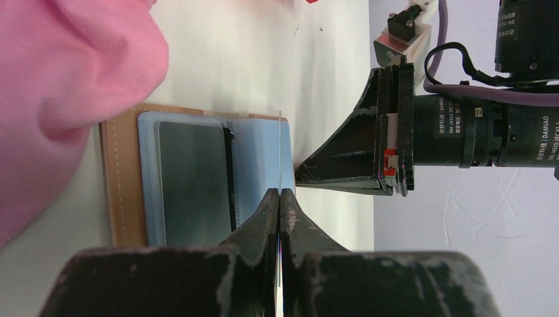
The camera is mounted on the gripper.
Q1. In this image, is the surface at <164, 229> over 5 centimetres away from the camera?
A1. Yes

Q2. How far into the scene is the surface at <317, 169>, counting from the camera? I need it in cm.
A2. Roughly 24.6 centimetres from the viewpoint.

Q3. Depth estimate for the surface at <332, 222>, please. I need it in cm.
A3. It's about 36.0 centimetres away.

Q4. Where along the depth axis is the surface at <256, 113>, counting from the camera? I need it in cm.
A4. Approximately 21.9 centimetres.

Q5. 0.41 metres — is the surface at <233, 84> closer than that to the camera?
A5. Yes

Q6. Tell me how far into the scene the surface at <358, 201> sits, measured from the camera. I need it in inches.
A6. That's 18.8 inches.

